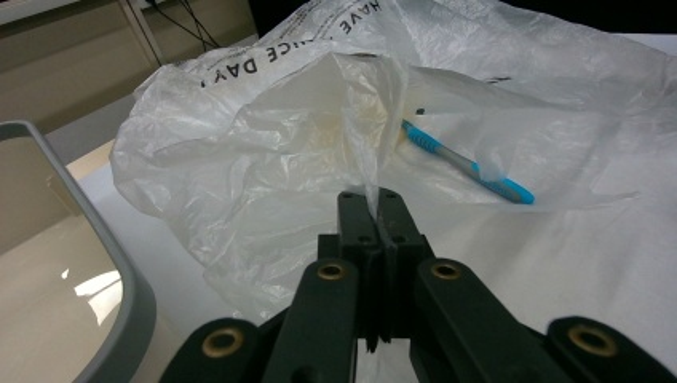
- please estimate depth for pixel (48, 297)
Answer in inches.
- 9.2 inches
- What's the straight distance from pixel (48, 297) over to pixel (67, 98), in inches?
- 54.9 inches
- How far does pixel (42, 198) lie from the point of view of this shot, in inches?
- 11.1 inches
